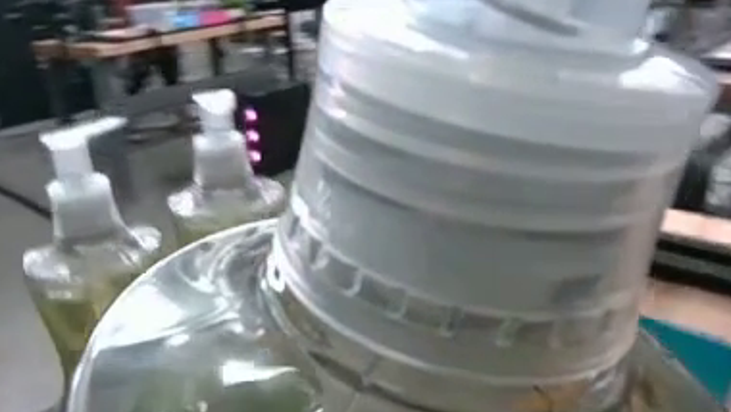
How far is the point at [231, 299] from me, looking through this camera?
About 7.6 cm
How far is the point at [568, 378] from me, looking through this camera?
About 7.3 cm
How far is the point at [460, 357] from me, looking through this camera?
About 6.9 cm
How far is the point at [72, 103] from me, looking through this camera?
About 361.3 cm
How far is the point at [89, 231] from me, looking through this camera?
About 27.8 cm
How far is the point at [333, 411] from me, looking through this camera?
About 6.5 cm
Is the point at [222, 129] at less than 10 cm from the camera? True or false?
False
